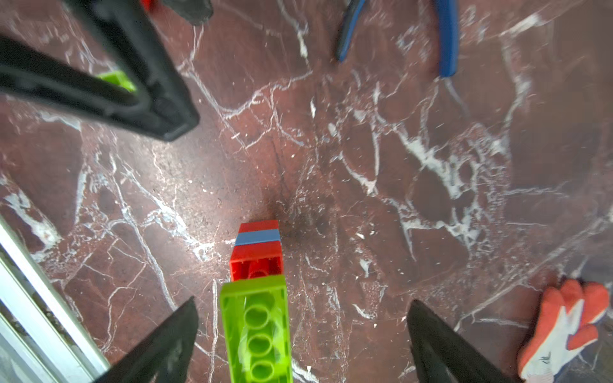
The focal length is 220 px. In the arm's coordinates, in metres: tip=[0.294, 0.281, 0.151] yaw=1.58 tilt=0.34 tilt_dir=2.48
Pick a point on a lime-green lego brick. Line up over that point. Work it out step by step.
Lime-green lego brick: pixel (252, 299)
Spot straight below the gripper: (275, 211)
Offset right in the picture ≈ -0.022 m
Offset up in the picture ≈ -0.004 m
Picture right, in the arm's axes = (cos(yaw), sin(yaw)) = (cos(1.58), sin(1.58)) = (-0.009, 1.000)
Picture up, in the arm's axes = (-sin(yaw), cos(yaw)) = (-1.000, -0.009)
Move = offset right · picture right + offset up · picture up = -0.022 · (-0.009, 1.000) + (-0.004) · (-1.000, -0.009) = (0.004, -0.022) m
Target = tip + move = (0.294, 0.281) + (0.004, -0.022) = (0.298, 0.259) m
Distance to move = √(0.004² + (-0.022)²) = 0.022 m
Lined up before moving (within 0.02 m)? 0.022 ≥ 0.02, so no
